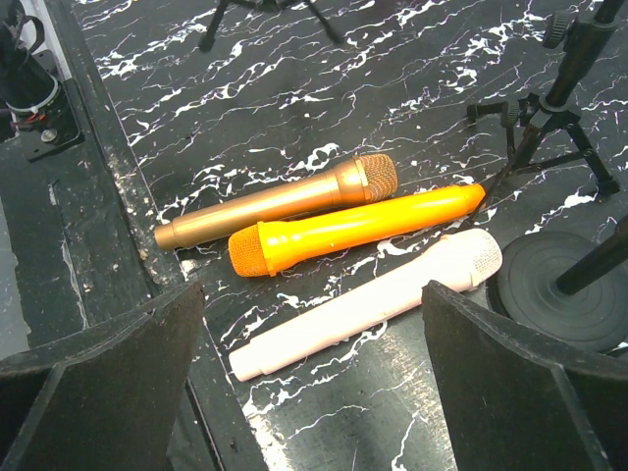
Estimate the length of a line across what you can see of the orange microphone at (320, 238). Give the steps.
Physical span ≈ 22.2 cm
Edge pixels: (229, 256), (474, 209)
Apparent span = √((474 - 229)² + (256 - 209)²) = 249 px
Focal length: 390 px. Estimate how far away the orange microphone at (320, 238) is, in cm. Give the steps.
Distance = focal length × physical span / apparent span = 390 × 22.2 / 249 = 34.8 cm
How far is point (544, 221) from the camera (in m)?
0.355
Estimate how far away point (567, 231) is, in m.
0.348
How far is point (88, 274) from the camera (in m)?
0.383
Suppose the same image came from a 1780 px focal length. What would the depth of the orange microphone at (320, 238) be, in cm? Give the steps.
Distance = focal length × physical span / apparent span = 1780 × 22.2 / 249 = 158.7 cm
